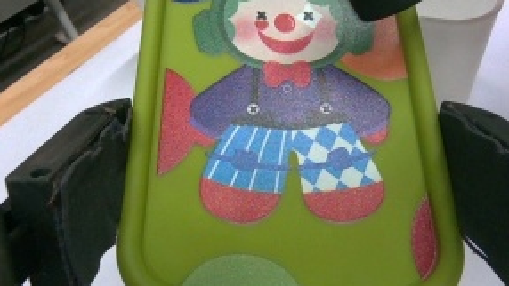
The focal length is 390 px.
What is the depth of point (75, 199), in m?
0.061
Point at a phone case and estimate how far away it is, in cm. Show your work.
Pixel: (290, 222)
Edges: (134, 108), (435, 108)
Size in the image = 435 − 134 = 301 px
True size ≈ 6.8 cm
Distance = focal length × true size ÷ size in the image = 390 × 6.8 ÷ 301 = 8.8 cm
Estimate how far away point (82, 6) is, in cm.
213.3
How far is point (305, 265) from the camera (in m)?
0.078
